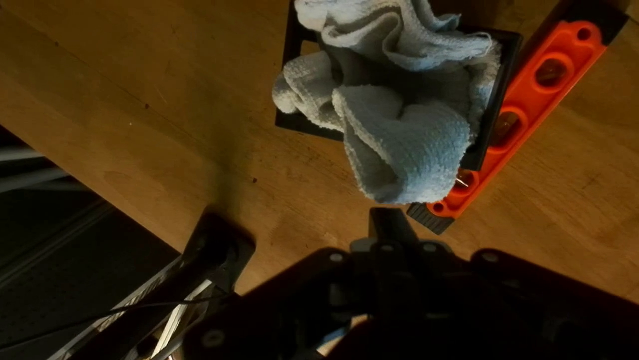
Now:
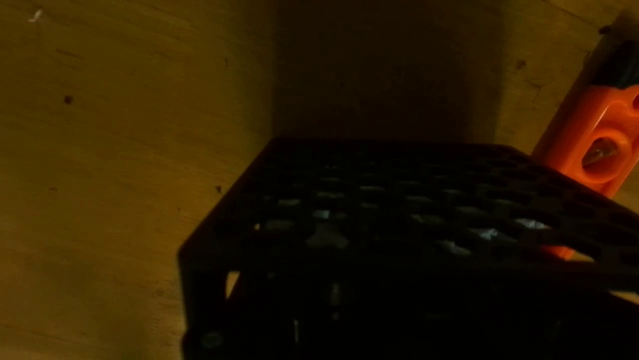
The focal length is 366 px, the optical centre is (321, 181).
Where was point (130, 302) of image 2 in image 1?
[233, 120]
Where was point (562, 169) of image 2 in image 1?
[521, 77]
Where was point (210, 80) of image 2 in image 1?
out of view
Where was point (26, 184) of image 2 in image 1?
[200, 32]
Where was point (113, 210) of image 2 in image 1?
[239, 57]
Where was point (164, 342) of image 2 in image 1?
[245, 154]
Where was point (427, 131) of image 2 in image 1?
hidden
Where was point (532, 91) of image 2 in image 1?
[513, 22]
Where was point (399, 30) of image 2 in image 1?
out of view
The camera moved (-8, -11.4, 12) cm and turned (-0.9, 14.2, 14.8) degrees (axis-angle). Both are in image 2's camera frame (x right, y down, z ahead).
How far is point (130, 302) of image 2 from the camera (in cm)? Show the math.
Match in image 1: (233, 120)
Lens distortion: small
Corrected for the turn = (233, 120) rotated by (0.9, -14.2, -14.8) degrees = (114, 147)
Parallax in y = 147 - 302 = -155 px
Pixels from centre = 147 - 181 = -34 px
Depth = (focal length · move down - pixels from centre · move ahead) / parallax = (366 · (-11.4) - (-34) · 12) / (-155) = (-4172.4 - (-408)) / (-155) = -3764.4 / (-155) = 24.3 cm
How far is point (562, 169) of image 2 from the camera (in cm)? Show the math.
Match in image 1: (521, 77)
Lens distortion: small
Corrected for the turn = (521, 77) rotated by (0.9, -14.2, -14.8) degrees = (387, 47)
Parallax in x = 387 - 562 = -175 px
Pixels from centre = 387 - 321 = 66 px
Depth = (focal length · move right - pixels from centre · move ahead) / parallax = (366 · (-8) - 66 · 12) / (-175) = (-2928 - 792) / (-175) = -3720 / (-175) = 21.3 cm
